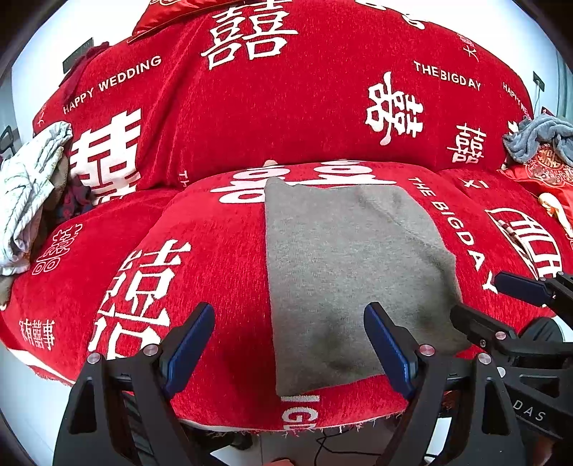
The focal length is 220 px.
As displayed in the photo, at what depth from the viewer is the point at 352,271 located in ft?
0.64

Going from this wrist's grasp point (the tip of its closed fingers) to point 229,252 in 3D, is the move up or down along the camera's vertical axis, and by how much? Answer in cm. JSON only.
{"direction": "up", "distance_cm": 2.5}

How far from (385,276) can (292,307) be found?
89mm

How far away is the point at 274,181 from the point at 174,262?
19.6cm

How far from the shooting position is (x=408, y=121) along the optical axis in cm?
46.4

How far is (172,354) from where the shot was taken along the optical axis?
70 mm

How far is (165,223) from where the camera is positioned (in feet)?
1.25

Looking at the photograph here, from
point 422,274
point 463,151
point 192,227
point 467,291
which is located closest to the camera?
point 422,274

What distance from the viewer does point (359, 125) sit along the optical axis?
0.47 metres

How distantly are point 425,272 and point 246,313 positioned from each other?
188mm

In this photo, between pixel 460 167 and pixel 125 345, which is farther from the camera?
pixel 460 167

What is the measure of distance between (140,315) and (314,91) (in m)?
0.56

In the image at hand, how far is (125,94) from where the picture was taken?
0.41 m

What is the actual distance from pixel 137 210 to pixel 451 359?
1.957 ft

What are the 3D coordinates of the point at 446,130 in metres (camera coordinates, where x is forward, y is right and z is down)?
(0.484, 0.488, -0.352)

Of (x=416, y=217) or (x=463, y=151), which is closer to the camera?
(x=416, y=217)

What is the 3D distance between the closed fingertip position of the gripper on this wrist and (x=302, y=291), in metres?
0.06

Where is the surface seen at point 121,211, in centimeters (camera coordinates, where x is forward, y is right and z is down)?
(43.2, -41.4, -8.2)

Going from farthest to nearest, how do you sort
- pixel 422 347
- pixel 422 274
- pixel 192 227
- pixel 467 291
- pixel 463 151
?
1. pixel 463 151
2. pixel 192 227
3. pixel 467 291
4. pixel 422 274
5. pixel 422 347

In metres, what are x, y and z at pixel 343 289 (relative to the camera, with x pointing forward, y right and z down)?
(0.183, 0.047, 0.039)

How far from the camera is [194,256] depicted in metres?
0.29

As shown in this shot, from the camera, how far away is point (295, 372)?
0.15m

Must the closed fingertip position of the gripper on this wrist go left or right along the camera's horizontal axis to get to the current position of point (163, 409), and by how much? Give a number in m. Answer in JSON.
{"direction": "left", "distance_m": 0.037}

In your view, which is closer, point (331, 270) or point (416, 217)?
point (331, 270)

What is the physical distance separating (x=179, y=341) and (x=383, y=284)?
16.7 centimetres

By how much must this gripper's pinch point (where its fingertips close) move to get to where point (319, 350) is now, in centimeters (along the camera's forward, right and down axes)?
(3.0, 2.5, 4.9)

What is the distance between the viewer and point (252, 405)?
0.18 m
